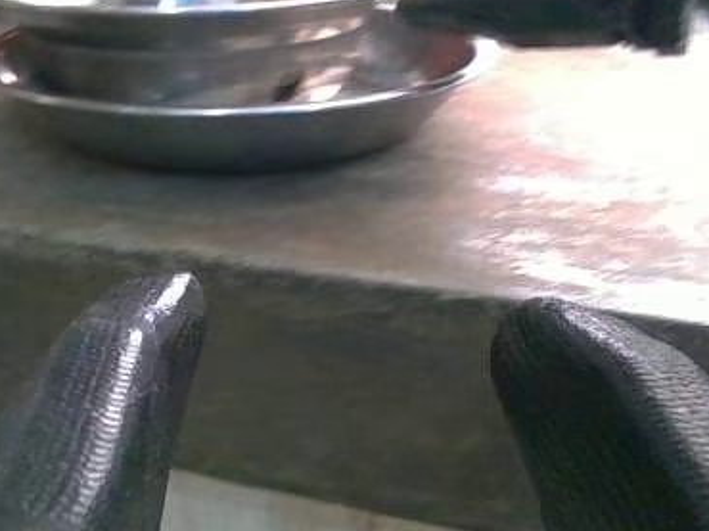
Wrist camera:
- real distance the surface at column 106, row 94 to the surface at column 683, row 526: 9 inches
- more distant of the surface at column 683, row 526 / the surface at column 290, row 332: the surface at column 290, row 332
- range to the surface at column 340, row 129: 9 inches
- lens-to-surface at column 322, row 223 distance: 9 inches
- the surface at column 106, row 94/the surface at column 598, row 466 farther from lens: the surface at column 106, row 94
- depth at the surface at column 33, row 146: 10 inches
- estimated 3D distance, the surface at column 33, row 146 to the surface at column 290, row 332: 5 inches
